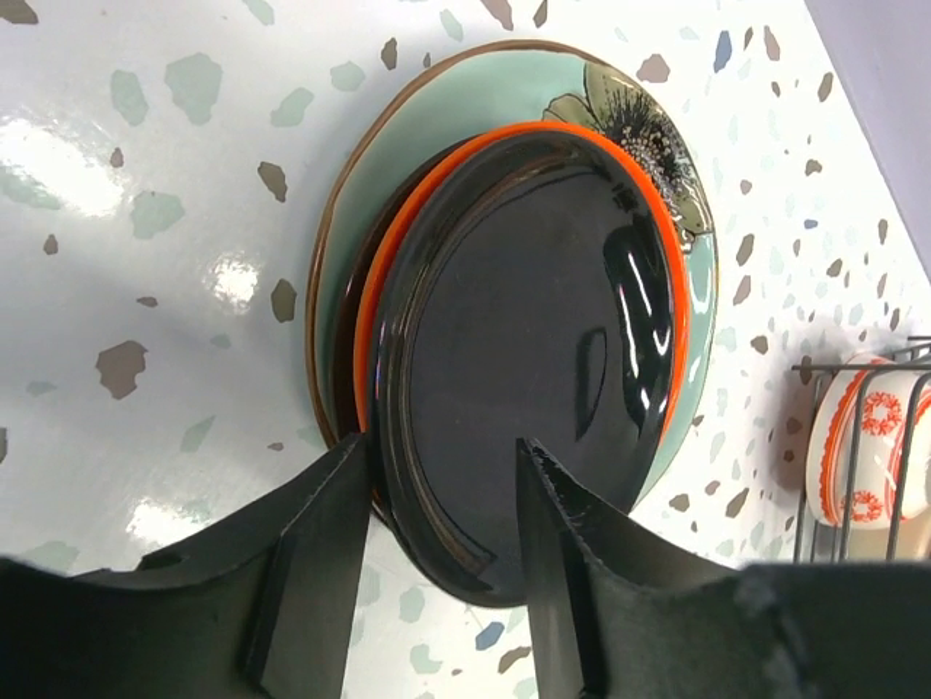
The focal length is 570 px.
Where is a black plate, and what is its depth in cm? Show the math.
Pixel: (525, 321)
Edge pixels: (510, 605), (534, 133)
Apparent size = √((534 - 510)² + (605 - 133)²) = 473 px
True size ≈ 14.7 cm
Depth = focal length · true size / apparent size = 570 · 14.7 / 473 = 17.7 cm
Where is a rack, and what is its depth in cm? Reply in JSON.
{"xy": [825, 542], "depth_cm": 41.3}
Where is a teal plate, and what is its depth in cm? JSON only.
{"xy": [502, 83], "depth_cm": 19.4}
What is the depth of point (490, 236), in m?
0.174
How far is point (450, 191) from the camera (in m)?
0.160
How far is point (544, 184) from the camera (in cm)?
18.2
